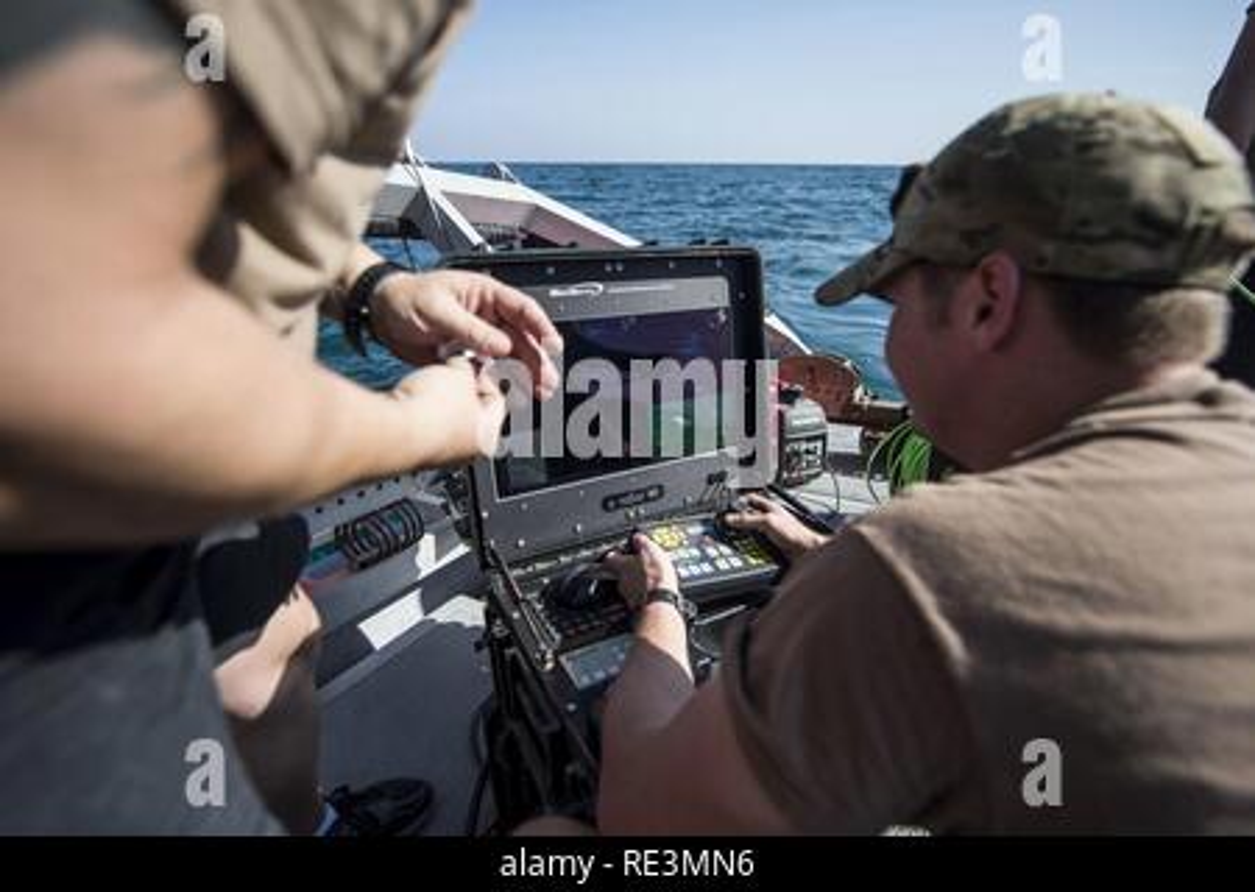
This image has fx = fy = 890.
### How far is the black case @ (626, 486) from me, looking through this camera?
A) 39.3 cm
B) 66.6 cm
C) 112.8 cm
C)

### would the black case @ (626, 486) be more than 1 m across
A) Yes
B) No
B)

